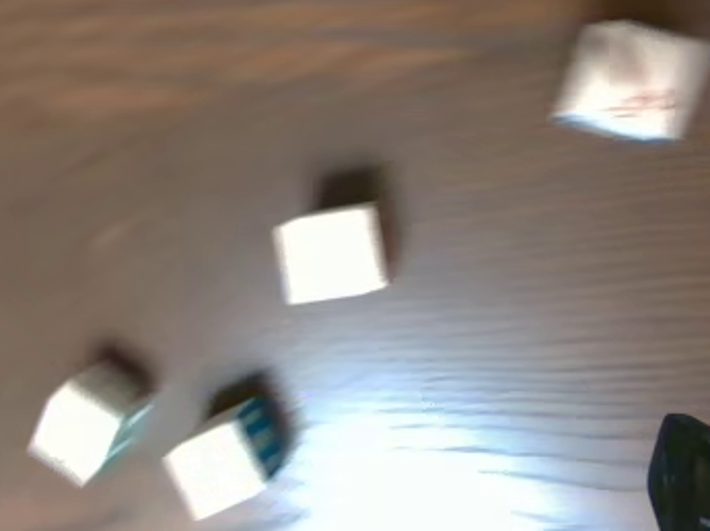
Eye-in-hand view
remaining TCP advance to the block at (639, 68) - 135 mm
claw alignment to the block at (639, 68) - 101 mm right / 32 mm up
